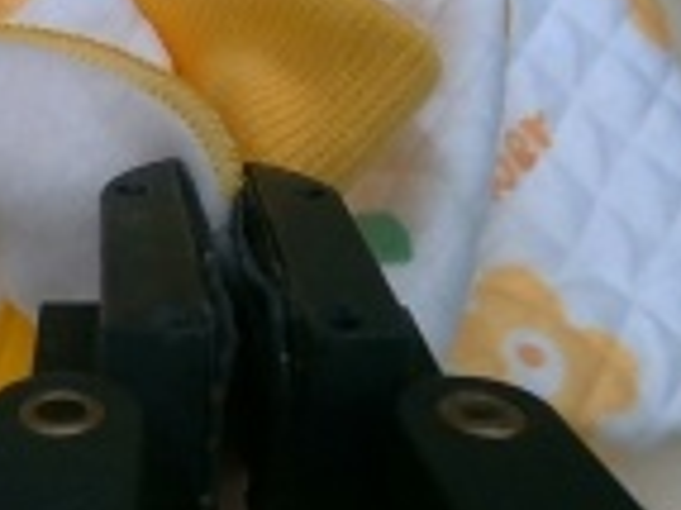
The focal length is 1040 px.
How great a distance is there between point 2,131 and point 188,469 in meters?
0.033

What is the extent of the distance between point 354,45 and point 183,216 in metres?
0.026

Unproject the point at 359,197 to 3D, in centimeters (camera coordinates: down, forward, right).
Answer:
(-0.6, 10.8, 0.1)

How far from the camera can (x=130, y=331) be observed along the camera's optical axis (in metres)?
0.071

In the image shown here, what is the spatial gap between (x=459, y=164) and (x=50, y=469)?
0.063 m

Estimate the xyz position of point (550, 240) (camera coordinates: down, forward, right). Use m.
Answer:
(-0.002, 0.156, 0.028)

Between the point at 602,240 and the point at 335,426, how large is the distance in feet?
0.311

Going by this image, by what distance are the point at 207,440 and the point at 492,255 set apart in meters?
0.083

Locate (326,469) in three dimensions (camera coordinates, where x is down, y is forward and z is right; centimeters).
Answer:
(1.5, 7.6, -0.1)

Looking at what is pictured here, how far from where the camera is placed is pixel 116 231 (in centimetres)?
8.1

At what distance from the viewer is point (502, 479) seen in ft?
0.218

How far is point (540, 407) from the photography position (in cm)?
7.5

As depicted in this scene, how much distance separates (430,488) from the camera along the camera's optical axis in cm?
6.6

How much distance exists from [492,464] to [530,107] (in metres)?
0.100

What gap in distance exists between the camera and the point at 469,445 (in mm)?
69

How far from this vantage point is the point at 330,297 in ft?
0.252

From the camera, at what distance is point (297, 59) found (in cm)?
9.7

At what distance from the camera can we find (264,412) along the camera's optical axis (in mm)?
78
